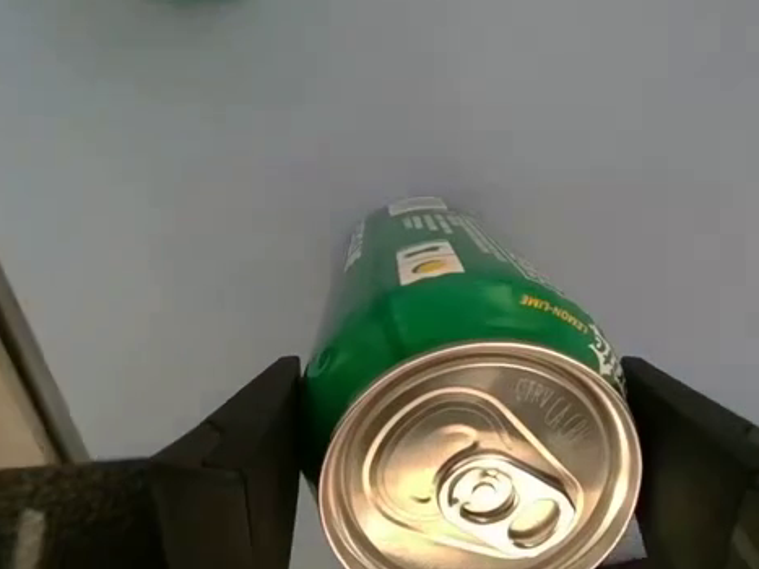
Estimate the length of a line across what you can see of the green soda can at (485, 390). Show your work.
Actual size ≈ 5.1 cm
Edge pixels: (304, 390), (623, 390)
Size in the image = 623 - 304 = 319 px
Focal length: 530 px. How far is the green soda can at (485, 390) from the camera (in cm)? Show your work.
Distance = focal length · actual size / size in the image = 530 · 5.1 / 319 = 8.5 cm
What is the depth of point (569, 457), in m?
0.082
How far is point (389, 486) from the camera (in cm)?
8.2
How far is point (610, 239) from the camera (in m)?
0.196
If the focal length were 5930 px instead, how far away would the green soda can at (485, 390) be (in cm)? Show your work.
Distance = focal length · actual size / size in the image = 5930 · 5.1 / 319 = 94.8 cm
